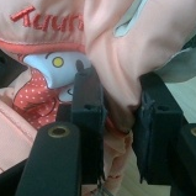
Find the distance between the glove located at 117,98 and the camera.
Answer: Approximately 9.4 cm
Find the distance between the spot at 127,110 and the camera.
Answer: Approximately 9.3 cm
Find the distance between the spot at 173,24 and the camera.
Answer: Approximately 7.8 cm
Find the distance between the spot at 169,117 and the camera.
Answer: Approximately 7.4 cm
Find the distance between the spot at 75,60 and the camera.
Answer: Approximately 9.8 cm
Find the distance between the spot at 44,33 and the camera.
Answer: Approximately 9.1 cm
